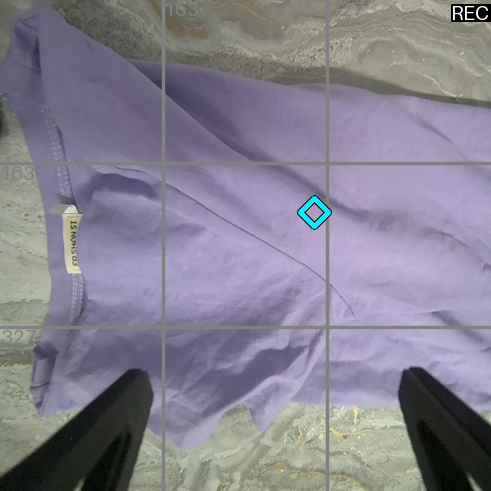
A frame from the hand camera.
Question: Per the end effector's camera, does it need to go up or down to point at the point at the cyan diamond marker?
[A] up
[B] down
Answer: [A]

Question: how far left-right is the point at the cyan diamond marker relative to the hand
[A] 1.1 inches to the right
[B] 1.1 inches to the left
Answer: [A]

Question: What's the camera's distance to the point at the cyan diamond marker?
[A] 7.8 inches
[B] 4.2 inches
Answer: [A]

